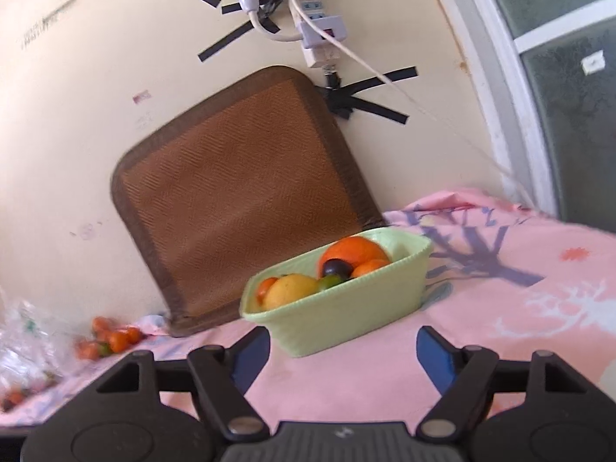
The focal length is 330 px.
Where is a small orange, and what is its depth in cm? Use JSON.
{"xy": [367, 267], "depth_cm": 25.9}
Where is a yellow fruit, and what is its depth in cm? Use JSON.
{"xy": [289, 289], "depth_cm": 26.3}
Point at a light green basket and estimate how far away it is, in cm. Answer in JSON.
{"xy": [316, 322], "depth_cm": 24.5}
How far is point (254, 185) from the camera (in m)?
0.47
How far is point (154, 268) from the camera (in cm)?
48.7
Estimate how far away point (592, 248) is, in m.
0.24
